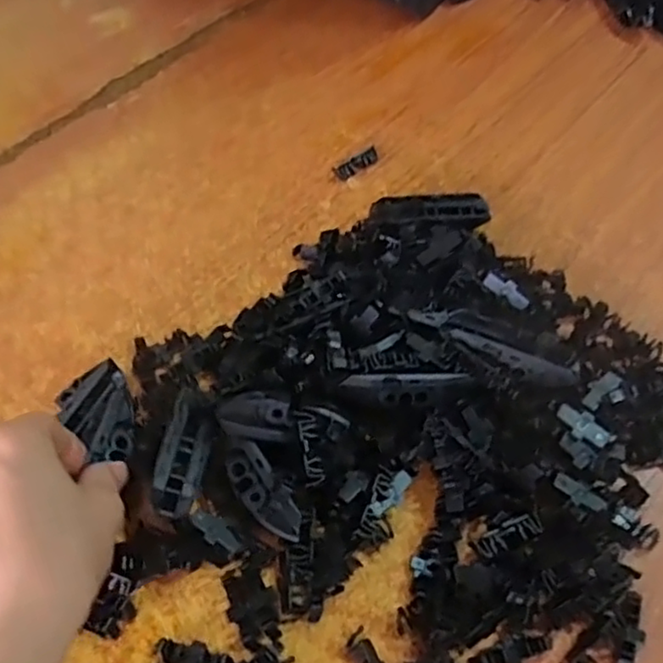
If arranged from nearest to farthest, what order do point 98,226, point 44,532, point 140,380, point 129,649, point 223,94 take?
point 44,532, point 129,649, point 140,380, point 98,226, point 223,94

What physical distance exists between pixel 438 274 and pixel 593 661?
19.9 cm

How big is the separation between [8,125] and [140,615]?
375 mm

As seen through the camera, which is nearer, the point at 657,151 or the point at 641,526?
the point at 641,526

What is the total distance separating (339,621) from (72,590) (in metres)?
0.124

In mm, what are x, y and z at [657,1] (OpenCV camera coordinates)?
(260, -263, 539)

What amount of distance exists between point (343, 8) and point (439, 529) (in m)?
0.445

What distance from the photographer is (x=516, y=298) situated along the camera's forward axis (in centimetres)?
36.5

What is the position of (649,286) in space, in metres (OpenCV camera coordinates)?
(0.189, -0.027, 0.401)

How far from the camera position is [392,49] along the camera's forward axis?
54.0 cm

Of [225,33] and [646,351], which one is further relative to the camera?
[225,33]

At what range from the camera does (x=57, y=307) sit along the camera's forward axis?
0.403m

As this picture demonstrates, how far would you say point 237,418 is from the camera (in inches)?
12.79

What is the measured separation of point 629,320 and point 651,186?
11.4 centimetres

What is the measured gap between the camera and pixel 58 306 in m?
0.404

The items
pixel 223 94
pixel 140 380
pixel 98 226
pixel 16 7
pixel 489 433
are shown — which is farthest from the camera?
pixel 16 7

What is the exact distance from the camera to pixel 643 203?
43.9cm

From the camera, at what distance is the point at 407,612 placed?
0.295m

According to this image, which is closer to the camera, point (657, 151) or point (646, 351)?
point (646, 351)

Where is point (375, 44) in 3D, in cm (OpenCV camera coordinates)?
(3.5, -23.1, 54.4)

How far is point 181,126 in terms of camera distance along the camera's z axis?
493 millimetres

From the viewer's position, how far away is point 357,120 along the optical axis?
1.628ft

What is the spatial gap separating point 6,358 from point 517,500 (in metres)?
0.288
